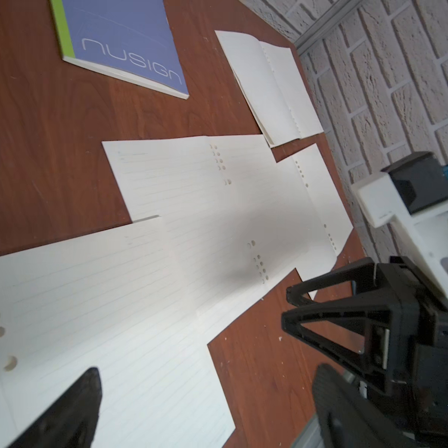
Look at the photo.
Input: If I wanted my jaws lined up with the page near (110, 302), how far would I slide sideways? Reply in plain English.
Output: Lining my fingers up with the page near (110, 302) takes a sideways move of 81 mm left.
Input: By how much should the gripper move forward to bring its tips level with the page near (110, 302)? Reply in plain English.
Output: The page near (110, 302) lies ahead of the gripper tips, along the gripper axis, by 90 mm.
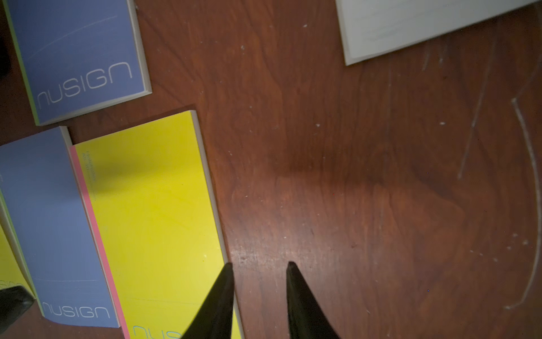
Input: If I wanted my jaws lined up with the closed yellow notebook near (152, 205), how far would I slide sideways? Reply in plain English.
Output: Lining my fingers up with the closed yellow notebook near (152, 205) takes a sideways move of 101 mm left.
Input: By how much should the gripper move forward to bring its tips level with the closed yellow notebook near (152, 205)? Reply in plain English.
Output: The closed yellow notebook near (152, 205) lies ahead of the gripper tips, along the gripper axis, by 75 mm.
